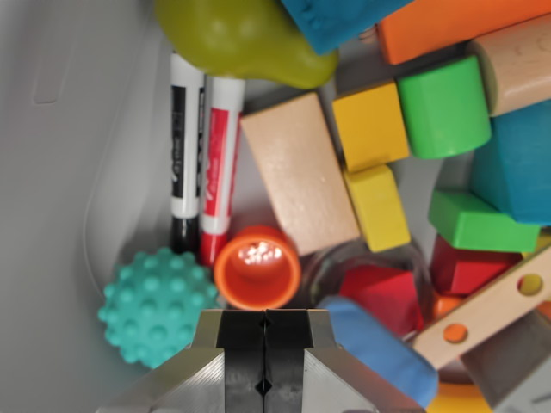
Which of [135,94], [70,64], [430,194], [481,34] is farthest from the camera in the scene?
[430,194]

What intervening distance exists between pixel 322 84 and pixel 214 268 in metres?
0.128

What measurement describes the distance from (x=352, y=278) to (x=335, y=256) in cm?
1.9

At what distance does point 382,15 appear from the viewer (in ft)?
0.601

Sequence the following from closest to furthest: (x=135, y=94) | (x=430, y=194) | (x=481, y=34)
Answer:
(x=481, y=34) < (x=135, y=94) < (x=430, y=194)

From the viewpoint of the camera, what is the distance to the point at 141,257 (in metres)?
0.254

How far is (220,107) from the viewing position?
0.244m

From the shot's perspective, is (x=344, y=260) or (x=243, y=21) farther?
(x=344, y=260)

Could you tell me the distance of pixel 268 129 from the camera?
0.798 ft

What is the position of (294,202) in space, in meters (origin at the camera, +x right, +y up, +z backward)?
(0.007, 0.003, -0.256)

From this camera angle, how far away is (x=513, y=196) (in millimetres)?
227

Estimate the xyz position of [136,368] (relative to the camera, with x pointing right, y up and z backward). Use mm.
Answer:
(-88, -97, -265)

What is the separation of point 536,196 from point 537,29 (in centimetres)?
8.3

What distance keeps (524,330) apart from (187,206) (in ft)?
0.686

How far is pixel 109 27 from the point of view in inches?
7.66

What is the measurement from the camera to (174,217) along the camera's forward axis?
0.266 meters

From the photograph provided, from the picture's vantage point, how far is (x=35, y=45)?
0.154 m

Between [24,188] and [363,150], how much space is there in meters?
0.163

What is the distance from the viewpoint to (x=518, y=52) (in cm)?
21.6

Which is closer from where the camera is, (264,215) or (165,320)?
(165,320)

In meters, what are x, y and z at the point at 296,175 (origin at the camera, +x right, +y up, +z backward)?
(0.009, 0.019, -0.251)

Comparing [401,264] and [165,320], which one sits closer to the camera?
[165,320]

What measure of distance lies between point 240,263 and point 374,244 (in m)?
0.092
